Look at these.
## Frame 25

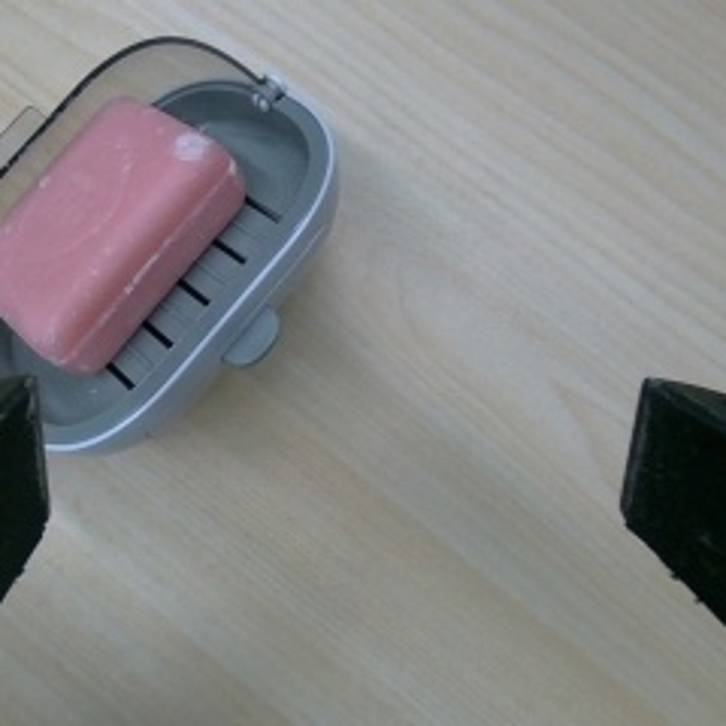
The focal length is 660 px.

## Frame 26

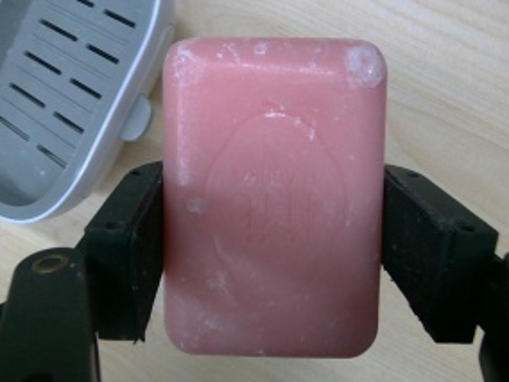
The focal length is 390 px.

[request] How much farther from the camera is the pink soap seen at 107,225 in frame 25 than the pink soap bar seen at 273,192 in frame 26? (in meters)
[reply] 0.094
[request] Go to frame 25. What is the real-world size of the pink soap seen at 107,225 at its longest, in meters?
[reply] 0.074
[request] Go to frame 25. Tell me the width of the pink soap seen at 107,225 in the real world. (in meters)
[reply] 0.049
